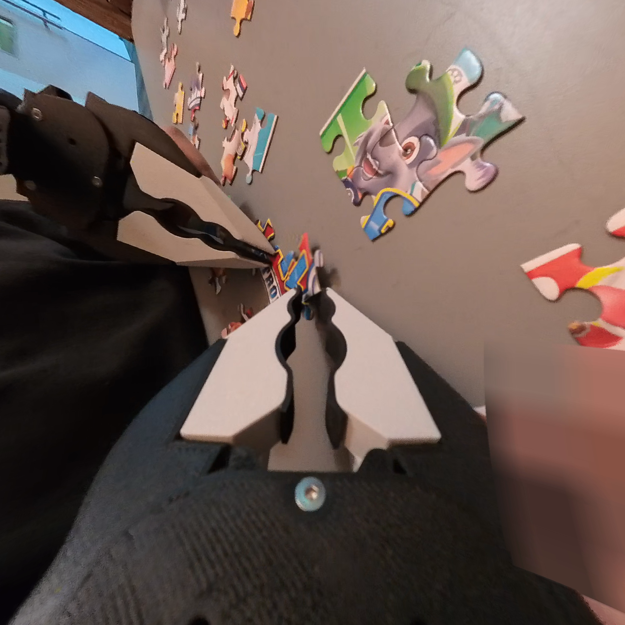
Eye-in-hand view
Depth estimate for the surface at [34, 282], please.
About 245 millimeters

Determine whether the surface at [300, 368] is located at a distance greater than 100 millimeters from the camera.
Yep

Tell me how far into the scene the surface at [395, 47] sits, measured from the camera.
About 118 millimeters

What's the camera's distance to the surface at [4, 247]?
About 255 millimeters

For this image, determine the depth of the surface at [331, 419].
About 77 millimeters

